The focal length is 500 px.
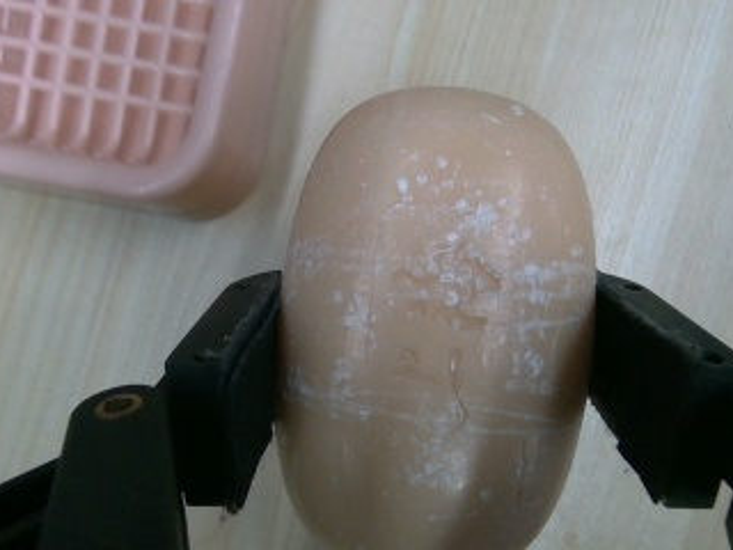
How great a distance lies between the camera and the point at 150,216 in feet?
0.490

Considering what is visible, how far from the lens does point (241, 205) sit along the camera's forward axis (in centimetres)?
14.8

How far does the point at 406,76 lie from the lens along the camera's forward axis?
145mm

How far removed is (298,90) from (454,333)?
3.99 inches

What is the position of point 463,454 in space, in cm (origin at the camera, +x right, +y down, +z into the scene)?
(1.5, 2.7, 7.5)

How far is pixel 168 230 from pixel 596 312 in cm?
11.9

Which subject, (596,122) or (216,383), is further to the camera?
(596,122)

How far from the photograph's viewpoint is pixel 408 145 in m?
0.077

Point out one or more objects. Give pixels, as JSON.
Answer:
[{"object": "pink slatted soap dish", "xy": [97, 104]}]

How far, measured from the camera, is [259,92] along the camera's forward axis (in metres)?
0.130

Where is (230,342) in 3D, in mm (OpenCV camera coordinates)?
(-19, 10, 71)

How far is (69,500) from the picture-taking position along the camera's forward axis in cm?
5.2

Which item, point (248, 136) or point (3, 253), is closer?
point (248, 136)

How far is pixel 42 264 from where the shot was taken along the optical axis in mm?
151

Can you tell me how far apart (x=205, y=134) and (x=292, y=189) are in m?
0.037

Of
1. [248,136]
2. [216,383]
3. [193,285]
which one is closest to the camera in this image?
[216,383]

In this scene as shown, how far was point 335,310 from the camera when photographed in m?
0.078

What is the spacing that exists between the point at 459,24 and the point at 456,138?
86mm
